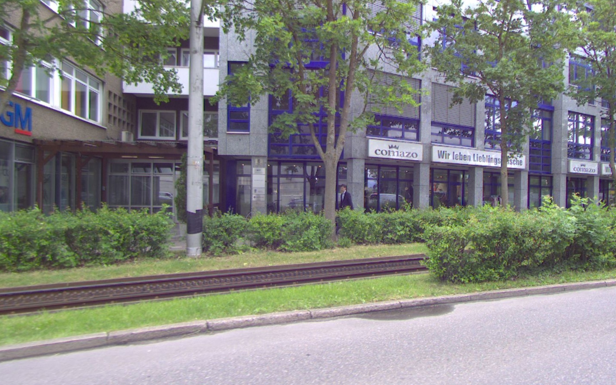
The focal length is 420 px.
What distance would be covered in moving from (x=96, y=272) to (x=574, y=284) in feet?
29.3

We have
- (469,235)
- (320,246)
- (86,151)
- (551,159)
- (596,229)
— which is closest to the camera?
(469,235)

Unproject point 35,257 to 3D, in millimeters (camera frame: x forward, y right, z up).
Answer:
(8317, -5209, -1191)

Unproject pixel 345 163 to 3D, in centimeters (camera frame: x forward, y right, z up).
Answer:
(1782, 162, 116)

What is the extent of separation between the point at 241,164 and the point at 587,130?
22.4 meters

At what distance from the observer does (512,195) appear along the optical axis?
76.3ft

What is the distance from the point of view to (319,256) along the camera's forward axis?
33.2 feet

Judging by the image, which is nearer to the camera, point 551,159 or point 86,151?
point 86,151

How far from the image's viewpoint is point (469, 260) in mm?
7524

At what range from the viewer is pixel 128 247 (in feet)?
31.7

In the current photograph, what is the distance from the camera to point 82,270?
27.0ft

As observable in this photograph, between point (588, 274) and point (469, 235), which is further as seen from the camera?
point (588, 274)

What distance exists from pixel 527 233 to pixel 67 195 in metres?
16.5

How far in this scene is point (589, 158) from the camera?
1021 inches

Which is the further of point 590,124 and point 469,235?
point 590,124

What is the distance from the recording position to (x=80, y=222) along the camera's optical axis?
8.58m

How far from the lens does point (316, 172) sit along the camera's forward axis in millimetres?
20108

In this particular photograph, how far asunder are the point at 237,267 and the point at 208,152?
9.18 metres

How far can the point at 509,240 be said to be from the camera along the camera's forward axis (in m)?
7.43

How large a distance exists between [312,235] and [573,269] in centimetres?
597

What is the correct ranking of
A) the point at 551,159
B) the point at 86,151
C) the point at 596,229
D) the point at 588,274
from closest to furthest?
1. the point at 588,274
2. the point at 596,229
3. the point at 86,151
4. the point at 551,159

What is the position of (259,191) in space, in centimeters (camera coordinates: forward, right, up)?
(1742, -195, 2)

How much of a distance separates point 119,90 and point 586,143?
91.1ft
